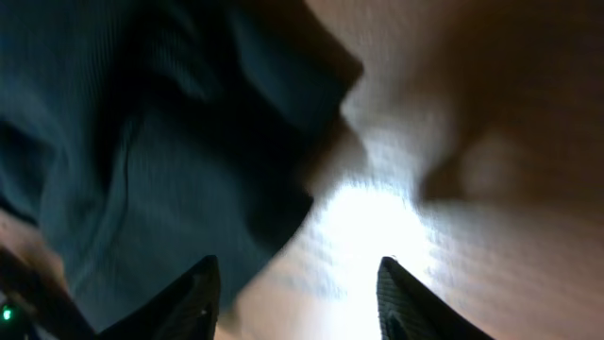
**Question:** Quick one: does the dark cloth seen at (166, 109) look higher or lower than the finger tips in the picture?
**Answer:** Higher

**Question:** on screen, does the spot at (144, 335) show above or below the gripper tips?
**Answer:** Below

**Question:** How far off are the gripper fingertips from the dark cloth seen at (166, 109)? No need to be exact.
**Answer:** Approximately 9 centimeters

